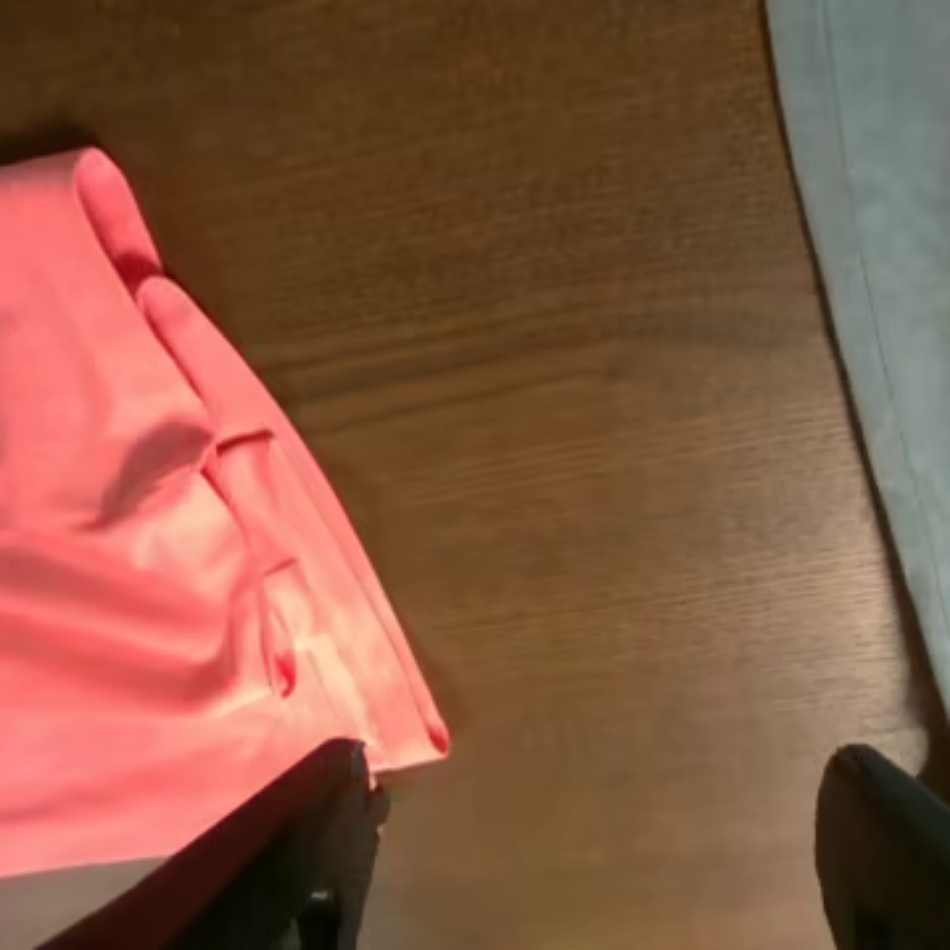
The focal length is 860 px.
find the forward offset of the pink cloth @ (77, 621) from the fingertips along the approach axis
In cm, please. 12.7 centimeters
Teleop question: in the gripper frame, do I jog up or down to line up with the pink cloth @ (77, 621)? down
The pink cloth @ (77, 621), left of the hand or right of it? left
